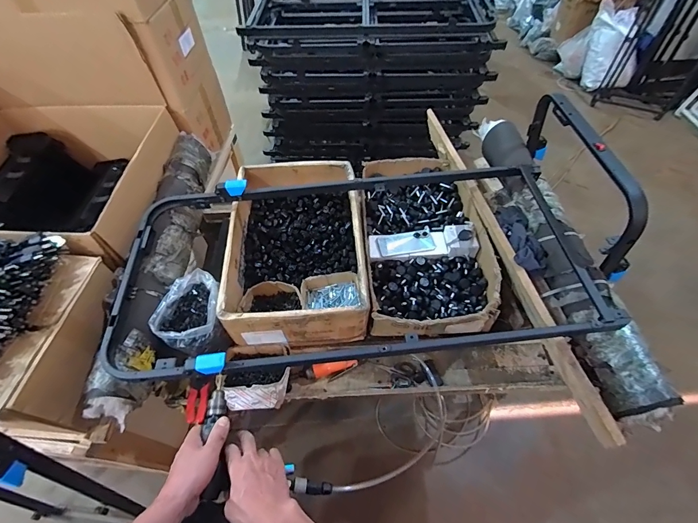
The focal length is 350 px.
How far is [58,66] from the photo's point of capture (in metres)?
1.086

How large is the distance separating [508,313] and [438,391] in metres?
0.301

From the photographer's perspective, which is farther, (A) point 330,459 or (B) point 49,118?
(A) point 330,459

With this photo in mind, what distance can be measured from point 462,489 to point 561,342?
0.968 metres

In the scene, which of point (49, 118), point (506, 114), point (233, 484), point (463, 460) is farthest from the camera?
point (506, 114)

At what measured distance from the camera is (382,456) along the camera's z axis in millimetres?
1394

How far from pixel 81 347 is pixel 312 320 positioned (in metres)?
0.511

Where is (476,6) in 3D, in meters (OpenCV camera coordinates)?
(0.640, -1.287, 1.741)

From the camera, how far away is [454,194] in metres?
1.118

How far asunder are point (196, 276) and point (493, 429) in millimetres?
1293

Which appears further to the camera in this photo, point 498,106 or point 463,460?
point 498,106

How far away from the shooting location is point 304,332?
33.97 inches

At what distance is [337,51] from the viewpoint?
1497 millimetres

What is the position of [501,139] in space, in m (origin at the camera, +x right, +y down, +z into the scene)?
(0.519, -0.415, 1.177)

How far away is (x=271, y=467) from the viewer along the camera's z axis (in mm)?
558

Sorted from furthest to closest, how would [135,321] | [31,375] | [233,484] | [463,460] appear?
1. [463,460]
2. [135,321]
3. [31,375]
4. [233,484]

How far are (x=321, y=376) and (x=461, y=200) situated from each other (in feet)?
2.251

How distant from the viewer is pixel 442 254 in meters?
1.005

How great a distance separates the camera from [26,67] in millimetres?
1067

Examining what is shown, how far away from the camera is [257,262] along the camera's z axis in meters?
1.023

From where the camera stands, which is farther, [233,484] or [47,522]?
[47,522]

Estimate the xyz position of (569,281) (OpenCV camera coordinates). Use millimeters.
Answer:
(529, 48, 832)

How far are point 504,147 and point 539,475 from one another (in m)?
1.182
